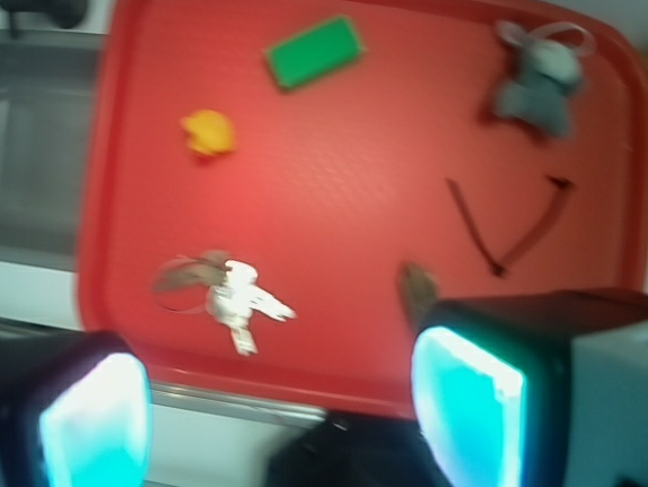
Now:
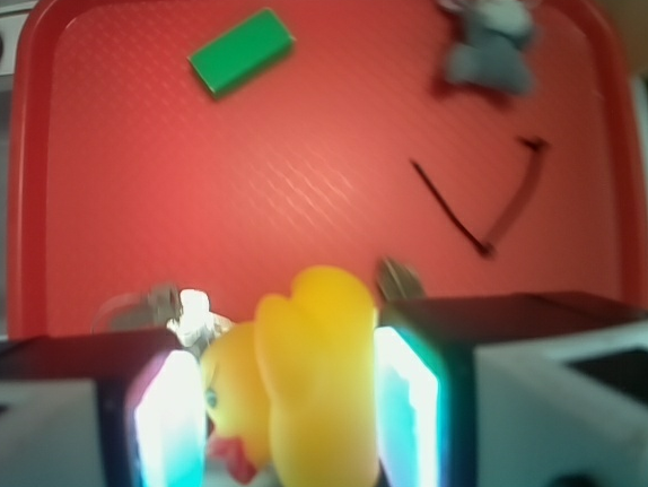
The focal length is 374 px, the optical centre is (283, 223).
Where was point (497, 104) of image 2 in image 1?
[535, 141]
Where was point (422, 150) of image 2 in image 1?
[461, 171]
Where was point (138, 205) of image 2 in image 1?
[199, 177]
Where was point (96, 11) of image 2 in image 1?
out of view
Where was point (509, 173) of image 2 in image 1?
[533, 204]
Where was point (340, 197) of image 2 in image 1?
[380, 200]
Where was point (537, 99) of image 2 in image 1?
[572, 142]
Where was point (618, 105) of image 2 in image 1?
[642, 160]
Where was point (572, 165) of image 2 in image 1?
[590, 207]
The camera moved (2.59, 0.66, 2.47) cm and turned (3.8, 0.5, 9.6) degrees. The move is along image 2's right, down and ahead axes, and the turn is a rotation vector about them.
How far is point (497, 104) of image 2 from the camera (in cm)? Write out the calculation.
Same point in image 1: (535, 141)
Lens distortion: too large to triangulate
Depth ~ 22.6 cm
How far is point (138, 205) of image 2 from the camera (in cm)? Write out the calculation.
Same point in image 1: (199, 177)
Lens distortion: small
Corrected for the turn = (199, 177) rotated by (-3.8, -0.5, -9.6) degrees = (192, 217)
Shift in x = 192 - 138 = 54 px
Pixels from centre = 192 - 283 = -91 px
Depth = (focal length * move right - pixels from centre * move ahead) / shift = (374 * 2.59 - (-91) * 2.47) / 54 = (968.66 - (-224.77)) / 54 = 1193.43 / 54 = 22.1 cm
